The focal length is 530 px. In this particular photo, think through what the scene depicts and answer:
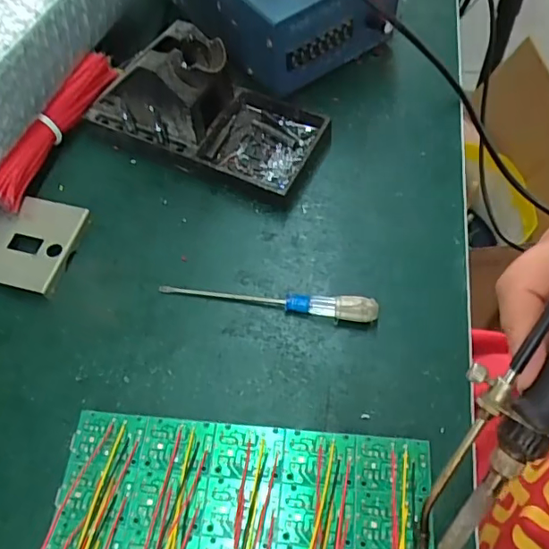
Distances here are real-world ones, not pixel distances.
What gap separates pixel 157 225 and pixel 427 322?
17.9 cm

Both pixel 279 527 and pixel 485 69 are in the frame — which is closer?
pixel 279 527

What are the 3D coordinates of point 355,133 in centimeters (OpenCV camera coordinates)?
(5.8, -10.1, 38.4)

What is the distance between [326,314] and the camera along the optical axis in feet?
1.002

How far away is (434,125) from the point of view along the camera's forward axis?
381 mm

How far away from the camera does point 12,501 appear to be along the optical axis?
10.53 inches

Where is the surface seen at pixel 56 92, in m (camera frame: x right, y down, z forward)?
(-0.147, -0.123, 0.361)

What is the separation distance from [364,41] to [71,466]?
346mm

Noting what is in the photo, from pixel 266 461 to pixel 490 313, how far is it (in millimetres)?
681

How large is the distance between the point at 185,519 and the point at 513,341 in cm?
16.5

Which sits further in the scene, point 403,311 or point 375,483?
point 403,311

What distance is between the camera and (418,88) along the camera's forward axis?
0.398 metres

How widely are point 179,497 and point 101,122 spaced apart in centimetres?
26.0

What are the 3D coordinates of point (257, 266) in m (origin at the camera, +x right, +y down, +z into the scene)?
(-0.011, -0.005, 0.329)

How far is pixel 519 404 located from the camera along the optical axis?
8.22 inches

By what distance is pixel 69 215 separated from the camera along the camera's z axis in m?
0.344

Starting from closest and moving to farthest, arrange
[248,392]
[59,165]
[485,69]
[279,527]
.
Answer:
[279,527] < [248,392] < [59,165] < [485,69]

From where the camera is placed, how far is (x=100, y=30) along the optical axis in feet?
1.252

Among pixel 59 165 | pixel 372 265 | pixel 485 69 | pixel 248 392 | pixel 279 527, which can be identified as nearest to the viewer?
pixel 279 527

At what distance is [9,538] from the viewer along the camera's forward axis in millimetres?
258

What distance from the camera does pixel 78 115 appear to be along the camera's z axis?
0.377 metres

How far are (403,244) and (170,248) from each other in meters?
0.147

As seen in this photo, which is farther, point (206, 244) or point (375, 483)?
point (206, 244)
